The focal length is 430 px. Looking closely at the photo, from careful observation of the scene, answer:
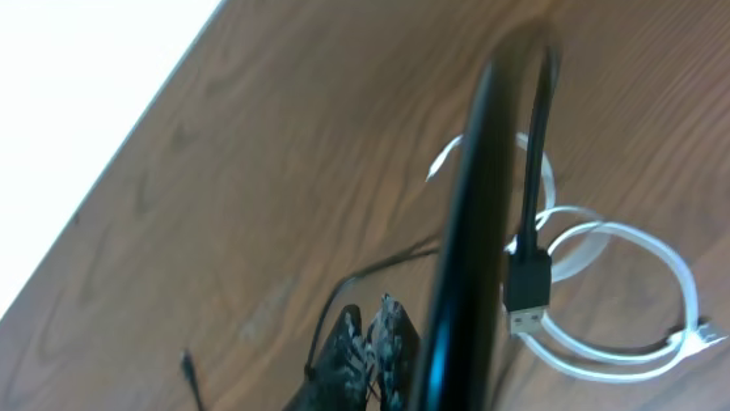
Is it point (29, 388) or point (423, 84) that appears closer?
point (423, 84)

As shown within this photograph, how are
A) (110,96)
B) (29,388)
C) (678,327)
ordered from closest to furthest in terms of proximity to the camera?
1. (678,327)
2. (110,96)
3. (29,388)

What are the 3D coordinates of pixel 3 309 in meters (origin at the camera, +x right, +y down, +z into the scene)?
(-0.488, 0.140, 0.567)

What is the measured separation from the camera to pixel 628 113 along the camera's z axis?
1.041 feet

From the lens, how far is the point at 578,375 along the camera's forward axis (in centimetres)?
30.5

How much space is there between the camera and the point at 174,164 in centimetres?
50.0

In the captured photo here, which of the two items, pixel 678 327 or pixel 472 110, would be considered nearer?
pixel 678 327

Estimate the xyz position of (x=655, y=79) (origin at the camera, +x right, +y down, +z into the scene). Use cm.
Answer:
(21.6, -9.4, 31.3)

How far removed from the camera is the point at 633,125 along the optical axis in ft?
1.03

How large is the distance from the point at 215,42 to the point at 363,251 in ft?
1.06

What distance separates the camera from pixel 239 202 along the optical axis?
45.4 centimetres

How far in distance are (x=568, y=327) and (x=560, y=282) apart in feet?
0.11

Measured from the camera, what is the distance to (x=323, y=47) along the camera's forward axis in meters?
0.45

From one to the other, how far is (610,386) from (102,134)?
1.863ft

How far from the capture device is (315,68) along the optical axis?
444 millimetres

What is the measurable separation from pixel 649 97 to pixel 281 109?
0.33 metres

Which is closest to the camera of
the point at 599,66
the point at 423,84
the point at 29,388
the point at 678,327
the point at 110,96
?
the point at 678,327

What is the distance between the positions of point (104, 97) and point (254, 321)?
1.012 feet

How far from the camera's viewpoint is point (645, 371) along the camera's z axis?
0.29 m

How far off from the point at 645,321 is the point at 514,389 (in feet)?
0.34

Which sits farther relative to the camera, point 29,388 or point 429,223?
point 29,388

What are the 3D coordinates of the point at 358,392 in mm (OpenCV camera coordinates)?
(-1, 27, 63)

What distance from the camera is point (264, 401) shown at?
1.323 feet
